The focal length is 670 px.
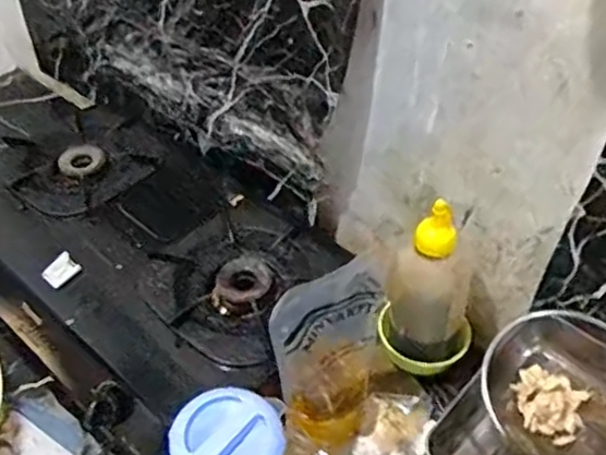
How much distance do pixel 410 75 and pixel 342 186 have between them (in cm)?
20.2

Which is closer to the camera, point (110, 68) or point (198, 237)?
point (198, 237)

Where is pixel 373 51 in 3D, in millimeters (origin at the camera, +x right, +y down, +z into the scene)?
(75, -188, 730)

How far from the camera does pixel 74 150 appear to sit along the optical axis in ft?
3.240

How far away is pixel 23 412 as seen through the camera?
0.791m

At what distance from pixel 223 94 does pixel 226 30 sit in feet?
0.317

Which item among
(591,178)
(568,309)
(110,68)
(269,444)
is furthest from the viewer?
(110,68)

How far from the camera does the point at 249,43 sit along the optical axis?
2.736 ft

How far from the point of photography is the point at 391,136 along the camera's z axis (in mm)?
792

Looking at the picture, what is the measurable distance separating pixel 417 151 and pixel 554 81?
0.181 metres

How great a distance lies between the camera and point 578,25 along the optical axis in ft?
1.924

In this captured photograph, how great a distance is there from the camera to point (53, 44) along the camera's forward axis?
3.748 feet

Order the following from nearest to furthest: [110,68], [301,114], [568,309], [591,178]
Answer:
[591,178]
[568,309]
[301,114]
[110,68]

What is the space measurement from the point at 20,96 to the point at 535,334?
0.975m

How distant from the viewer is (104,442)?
0.754 m

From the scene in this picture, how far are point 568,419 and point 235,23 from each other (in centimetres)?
58.9

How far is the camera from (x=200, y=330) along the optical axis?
0.778 m

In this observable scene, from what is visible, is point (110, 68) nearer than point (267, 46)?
No

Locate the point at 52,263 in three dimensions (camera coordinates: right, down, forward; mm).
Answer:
(-309, 44, 813)

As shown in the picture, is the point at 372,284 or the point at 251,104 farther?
the point at 251,104

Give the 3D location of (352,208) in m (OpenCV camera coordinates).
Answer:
(0.065, -0.024, 0.896)

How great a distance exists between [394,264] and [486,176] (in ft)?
0.446

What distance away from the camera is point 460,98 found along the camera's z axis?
0.697 metres
